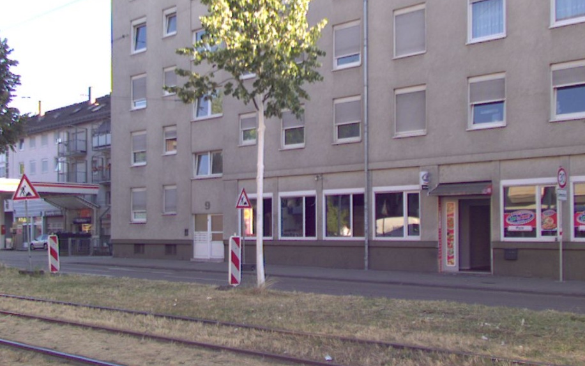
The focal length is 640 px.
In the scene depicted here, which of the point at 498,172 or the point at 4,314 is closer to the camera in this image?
the point at 4,314

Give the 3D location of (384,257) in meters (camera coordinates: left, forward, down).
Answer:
(-3.23, 22.55, 2.53)

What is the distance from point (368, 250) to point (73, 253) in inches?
810

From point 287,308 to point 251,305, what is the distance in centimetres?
83

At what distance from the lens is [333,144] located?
2394 cm

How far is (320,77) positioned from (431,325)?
5.16 m

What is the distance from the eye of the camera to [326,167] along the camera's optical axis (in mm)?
24186

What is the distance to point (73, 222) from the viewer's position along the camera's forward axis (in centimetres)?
5951

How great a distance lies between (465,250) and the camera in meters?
22.8

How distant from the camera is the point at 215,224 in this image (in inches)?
1083

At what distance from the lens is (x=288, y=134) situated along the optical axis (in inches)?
1093

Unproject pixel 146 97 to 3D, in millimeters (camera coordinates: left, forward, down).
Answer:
(7035, 30489, -3997)

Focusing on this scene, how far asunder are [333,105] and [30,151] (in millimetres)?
50697

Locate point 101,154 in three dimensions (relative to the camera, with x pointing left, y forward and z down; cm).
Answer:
(1753, 5739, -249)

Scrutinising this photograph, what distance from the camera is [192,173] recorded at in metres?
28.6

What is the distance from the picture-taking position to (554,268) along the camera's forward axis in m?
19.3

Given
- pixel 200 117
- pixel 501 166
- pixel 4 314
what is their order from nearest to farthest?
pixel 4 314 < pixel 501 166 < pixel 200 117

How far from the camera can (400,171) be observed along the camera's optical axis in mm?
22375

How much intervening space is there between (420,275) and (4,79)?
1451 centimetres

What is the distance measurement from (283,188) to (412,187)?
216 inches

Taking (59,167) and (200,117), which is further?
(59,167)

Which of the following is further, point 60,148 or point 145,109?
point 60,148

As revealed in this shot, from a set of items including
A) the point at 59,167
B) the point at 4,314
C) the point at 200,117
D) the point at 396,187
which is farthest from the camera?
the point at 59,167
